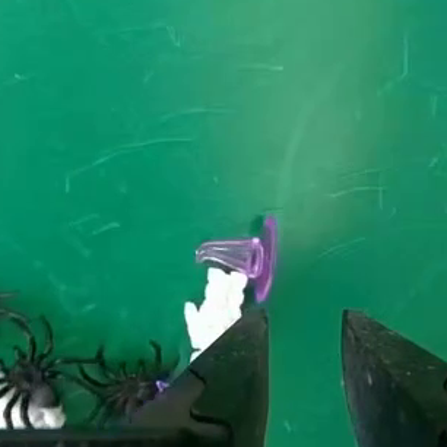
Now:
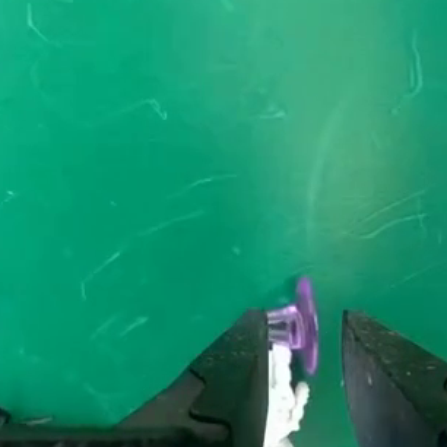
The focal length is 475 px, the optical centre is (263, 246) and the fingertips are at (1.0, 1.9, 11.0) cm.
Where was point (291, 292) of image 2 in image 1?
[256, 228]
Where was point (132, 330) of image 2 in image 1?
[103, 232]
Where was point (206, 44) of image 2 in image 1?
out of view
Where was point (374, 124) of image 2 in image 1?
[359, 99]
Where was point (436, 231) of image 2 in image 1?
[390, 204]
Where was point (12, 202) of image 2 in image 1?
[15, 85]
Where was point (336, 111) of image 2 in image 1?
[328, 79]
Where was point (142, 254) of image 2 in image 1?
[127, 164]
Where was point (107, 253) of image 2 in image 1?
[96, 155]
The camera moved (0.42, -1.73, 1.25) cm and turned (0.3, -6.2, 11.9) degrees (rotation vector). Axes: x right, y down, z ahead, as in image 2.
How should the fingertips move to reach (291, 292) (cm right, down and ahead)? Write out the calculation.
Same point in image 1: (256, 228)
Lens distortion: small
With the camera's turn undone = (256, 228) rotated by (-0.3, 6.2, -11.9) degrees = (304, 227)
Shift in y = 227 - 292 = -65 px
Pixels from centre = 227 - 246 = -19 px
Depth = (focal length * move down - pixels from centre * move ahead) / shift = (475 * (-1.73) - (-19) * 1.25) / (-65) = (-821.75 - (-23.75)) / (-65) = -798 / (-65) = 12.3 cm
Right of the camera = (x - centre x) * depth / focal length = (291 - 263) * 12.3 / 475 = 0.7 cm
Down from the camera = (y - centre y) * depth / focal length = (292 - 246) * 12.3 / 475 = 1.2 cm
From the fingertips = (right, down, depth) - fingertips = (0.7, 1.2, 12.3) - (1.0, 1.9, 11.0) = (-0.3, -0.7, 1.3) cm
Would the fingertips close on that exact spot? no
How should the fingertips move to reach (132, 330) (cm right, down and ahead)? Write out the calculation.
Same point in image 1: (103, 232)
Lens distortion: small
With the camera's turn undone = (103, 232) rotated by (-0.3, 6.2, -11.9) degrees = (159, 262)
Shift in y = 262 - 330 = -68 px
Pixels from centre = 262 - 246 = 16 px
Depth = (focal length * move down - pixels from centre * move ahead) / shift = (475 * (-1.73) - 16 * 1.25) / (-68) = (-821.75 - 20) / (-68) = -841.75 / (-68) = 12.4 cm
Right of the camera = (x - centre x) * depth / focal length = (132 - 263) * 12.4 / 475 = -3.4 cm
Down from the camera = (y - centre y) * depth / focal length = (330 - 246) * 12.4 / 475 = 2.2 cm
From the fingertips = (right, down, depth) - fingertips = (-3.4, 2.2, 12.4) - (1.0, 1.9, 11.0) = (-4.4, 0.3, 1.4) cm
Would the fingertips close on that exact spot? maybe
